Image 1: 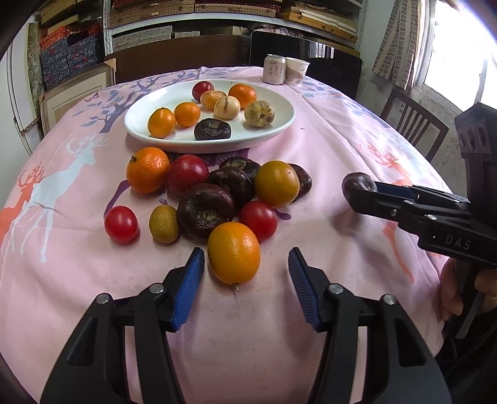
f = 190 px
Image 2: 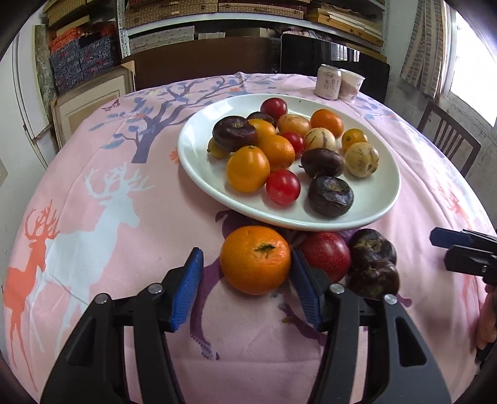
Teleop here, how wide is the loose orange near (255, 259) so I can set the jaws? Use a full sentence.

The loose orange near (255, 259) measures 0.042 m across.

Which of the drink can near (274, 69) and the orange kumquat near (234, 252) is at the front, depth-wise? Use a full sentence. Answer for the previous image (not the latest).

Of the drink can near (274, 69) and the orange kumquat near (234, 252), the shallower in depth is the orange kumquat.

